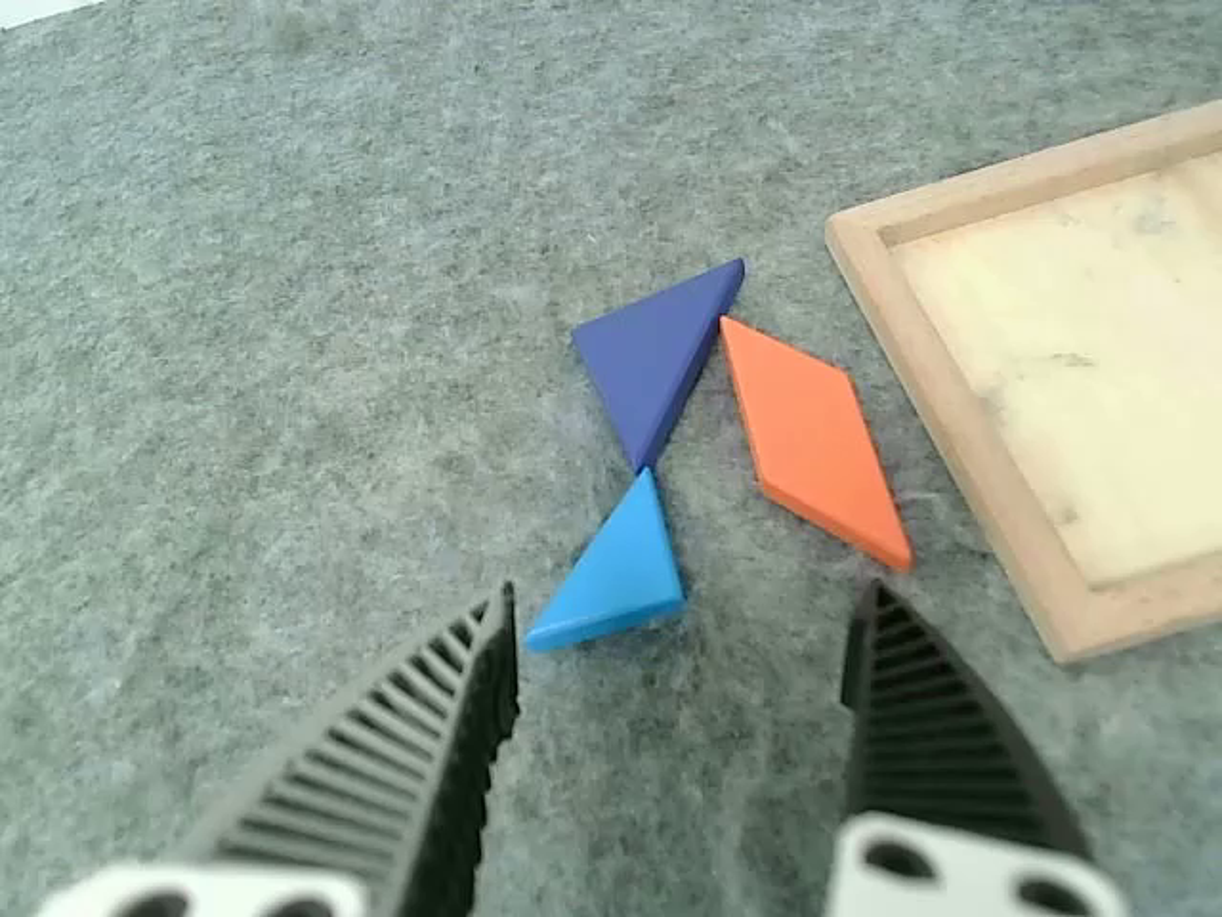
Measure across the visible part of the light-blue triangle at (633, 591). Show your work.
Real size ≈ 2.2 cm
Edge pixels: (582, 554), (665, 615)
Size in pixels = sqrt((665 - 582)^2 + (615 - 554)^2) = 103 px
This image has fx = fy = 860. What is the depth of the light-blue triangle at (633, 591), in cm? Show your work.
Depth = focal length * real size / size in pixels = 860 * 2.2 / 103 = 18.4 cm
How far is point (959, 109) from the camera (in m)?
0.24
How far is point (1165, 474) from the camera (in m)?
0.18
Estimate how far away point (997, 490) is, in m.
0.18
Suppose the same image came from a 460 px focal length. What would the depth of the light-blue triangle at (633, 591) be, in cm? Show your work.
Depth = focal length * real size / size in pixels = 460 * 2.2 / 103 = 9.8 cm
